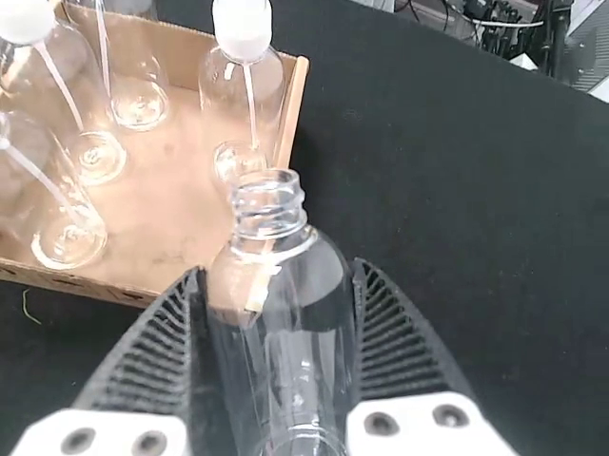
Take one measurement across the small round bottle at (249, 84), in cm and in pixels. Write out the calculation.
Real size: about 4.2 cm
Edge pixels: (199, 84), (284, 84)
Size in the image = 284 - 199 = 85 px
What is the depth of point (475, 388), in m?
0.25
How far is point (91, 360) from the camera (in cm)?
22.6
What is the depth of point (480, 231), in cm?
29.4
